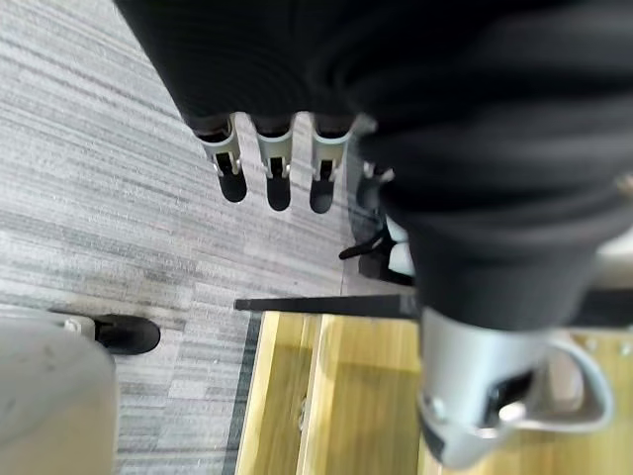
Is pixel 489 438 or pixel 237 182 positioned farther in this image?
pixel 237 182

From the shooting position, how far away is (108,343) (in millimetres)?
493

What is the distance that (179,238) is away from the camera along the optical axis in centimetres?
60.3

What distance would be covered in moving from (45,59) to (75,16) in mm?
104

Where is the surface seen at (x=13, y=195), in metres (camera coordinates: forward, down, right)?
(0.471, -0.094, -0.480)

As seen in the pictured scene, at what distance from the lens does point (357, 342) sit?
0.458 metres

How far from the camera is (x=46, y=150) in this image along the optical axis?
50.0cm

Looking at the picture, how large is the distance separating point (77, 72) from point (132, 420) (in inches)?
23.96

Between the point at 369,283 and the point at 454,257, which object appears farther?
the point at 369,283

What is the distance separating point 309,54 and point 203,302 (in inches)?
24.52

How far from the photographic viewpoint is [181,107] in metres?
0.086

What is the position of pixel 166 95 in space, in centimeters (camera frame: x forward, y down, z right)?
(61.3, -31.9, -31.2)

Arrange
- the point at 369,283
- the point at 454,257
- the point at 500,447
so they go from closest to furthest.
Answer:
the point at 454,257 < the point at 500,447 < the point at 369,283

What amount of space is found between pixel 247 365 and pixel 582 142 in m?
0.692

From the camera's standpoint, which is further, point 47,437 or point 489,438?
point 47,437

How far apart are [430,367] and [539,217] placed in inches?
1.37

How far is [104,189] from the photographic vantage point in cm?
54.1

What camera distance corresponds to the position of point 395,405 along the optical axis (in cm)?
48.4

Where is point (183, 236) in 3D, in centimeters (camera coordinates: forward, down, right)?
(60.7, -4.0, -27.6)

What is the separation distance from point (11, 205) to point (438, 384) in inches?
25.81

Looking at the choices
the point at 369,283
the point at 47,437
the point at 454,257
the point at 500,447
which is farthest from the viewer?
the point at 369,283

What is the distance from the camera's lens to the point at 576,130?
0.126ft

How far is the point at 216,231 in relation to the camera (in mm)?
644
